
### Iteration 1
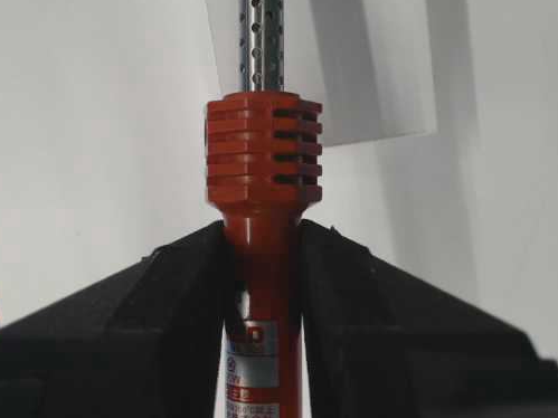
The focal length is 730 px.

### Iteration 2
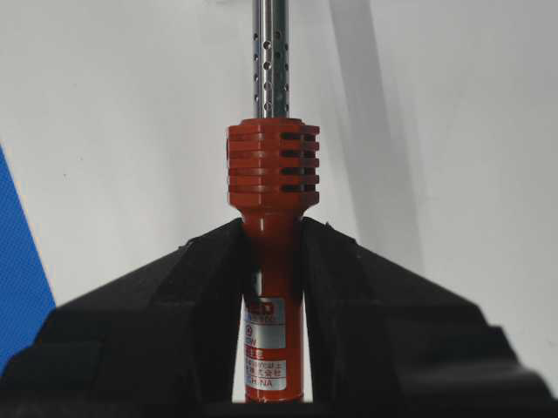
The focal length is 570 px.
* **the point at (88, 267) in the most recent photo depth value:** 9 inches.
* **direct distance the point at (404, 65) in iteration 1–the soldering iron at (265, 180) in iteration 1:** 3 inches.
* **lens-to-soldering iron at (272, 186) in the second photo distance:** 6 inches.
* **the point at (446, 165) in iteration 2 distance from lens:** 8 inches.
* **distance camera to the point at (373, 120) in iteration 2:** 8 inches.
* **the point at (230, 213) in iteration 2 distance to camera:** 8 inches.
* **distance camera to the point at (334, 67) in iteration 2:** 8 inches.
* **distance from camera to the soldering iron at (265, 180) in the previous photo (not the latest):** 6 inches.
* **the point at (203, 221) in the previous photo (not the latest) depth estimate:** 9 inches.
